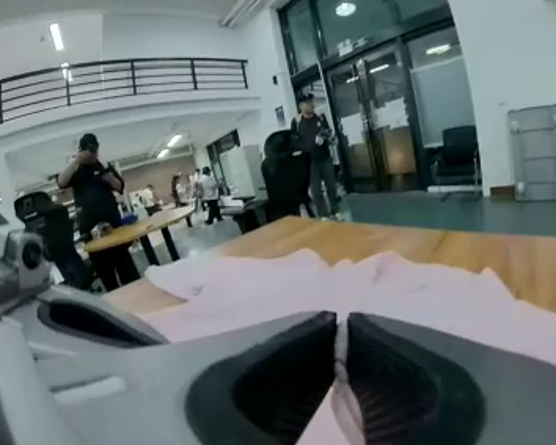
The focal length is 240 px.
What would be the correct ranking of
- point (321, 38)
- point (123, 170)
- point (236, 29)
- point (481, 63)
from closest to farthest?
point (481, 63)
point (321, 38)
point (236, 29)
point (123, 170)

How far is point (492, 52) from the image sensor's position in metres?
1.587

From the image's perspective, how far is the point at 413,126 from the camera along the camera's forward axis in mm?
3043

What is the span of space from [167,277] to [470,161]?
3.328 metres

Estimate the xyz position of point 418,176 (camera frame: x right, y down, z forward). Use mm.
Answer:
(2230, -715, 3292)

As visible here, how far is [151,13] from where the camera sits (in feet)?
12.778

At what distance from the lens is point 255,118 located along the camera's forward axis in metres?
5.735

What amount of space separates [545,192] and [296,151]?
2.802m

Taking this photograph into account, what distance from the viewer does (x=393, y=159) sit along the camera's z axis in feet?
11.743

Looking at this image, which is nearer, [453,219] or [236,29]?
[453,219]

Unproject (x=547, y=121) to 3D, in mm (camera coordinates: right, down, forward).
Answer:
(2824, -1048, 1344)

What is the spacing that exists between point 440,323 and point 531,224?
2440 mm

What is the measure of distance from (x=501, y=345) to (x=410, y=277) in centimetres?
16.8

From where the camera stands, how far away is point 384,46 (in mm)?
2895

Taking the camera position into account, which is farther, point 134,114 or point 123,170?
point 123,170

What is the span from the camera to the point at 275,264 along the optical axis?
0.480 metres

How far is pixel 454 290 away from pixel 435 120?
363.0 cm

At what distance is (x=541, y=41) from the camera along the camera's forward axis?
107.5 cm

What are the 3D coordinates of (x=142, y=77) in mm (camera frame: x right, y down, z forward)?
(-2865, -2735, 4156)

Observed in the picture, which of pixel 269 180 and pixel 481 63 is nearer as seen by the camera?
pixel 269 180

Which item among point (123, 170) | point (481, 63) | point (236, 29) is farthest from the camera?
point (123, 170)

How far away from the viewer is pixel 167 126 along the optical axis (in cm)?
513.9

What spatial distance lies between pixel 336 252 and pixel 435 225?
2.230m
